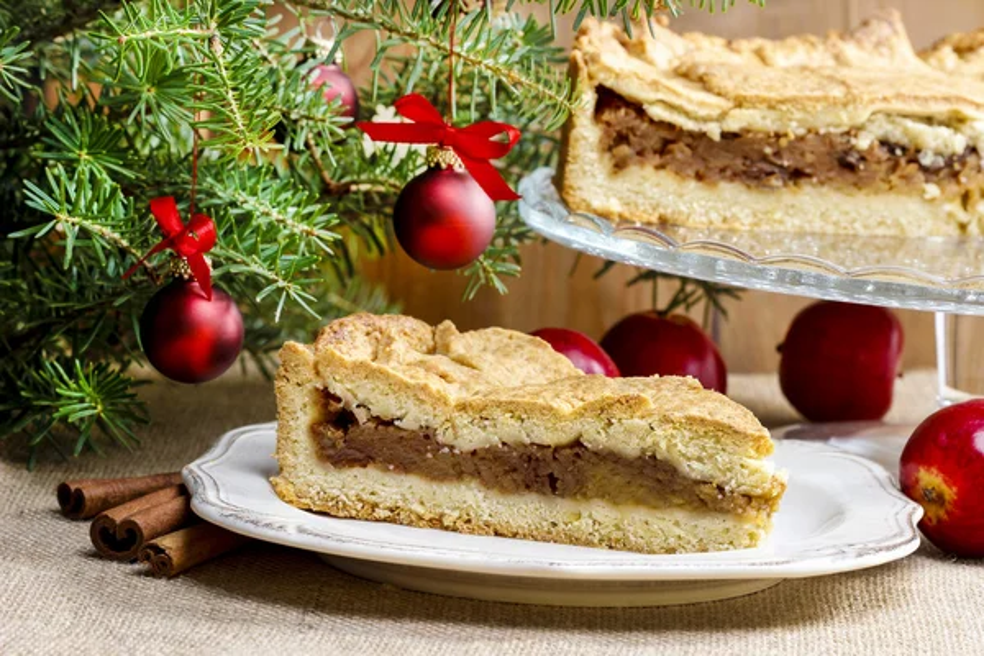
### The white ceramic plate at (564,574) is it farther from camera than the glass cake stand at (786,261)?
nope

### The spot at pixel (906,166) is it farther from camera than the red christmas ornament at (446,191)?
yep

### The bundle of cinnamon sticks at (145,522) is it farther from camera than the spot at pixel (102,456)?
nope

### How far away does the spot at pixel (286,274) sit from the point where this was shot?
About 67.6 cm.

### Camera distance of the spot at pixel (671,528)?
I'd estimate 63.8 cm.

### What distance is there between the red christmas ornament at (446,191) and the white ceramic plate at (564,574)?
That's roughly 14.1 cm.

